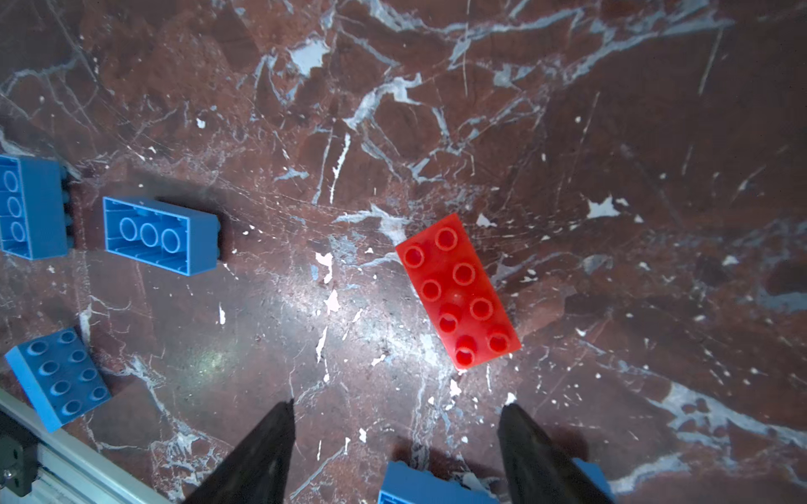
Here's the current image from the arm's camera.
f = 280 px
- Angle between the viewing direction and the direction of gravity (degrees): 16
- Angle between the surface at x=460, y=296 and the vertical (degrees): 85
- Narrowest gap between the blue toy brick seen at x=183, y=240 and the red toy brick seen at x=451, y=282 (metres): 0.113
